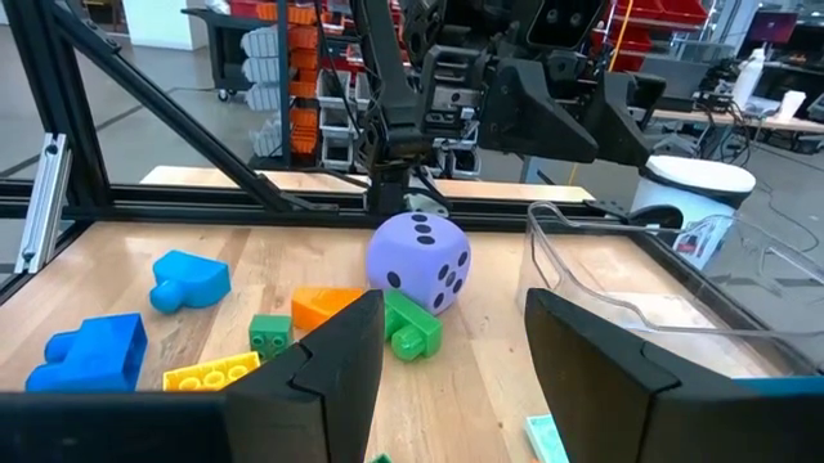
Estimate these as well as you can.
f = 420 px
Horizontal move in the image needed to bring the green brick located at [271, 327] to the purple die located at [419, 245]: right.
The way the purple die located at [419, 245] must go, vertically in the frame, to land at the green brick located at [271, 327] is down.
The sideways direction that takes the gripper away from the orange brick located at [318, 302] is right.
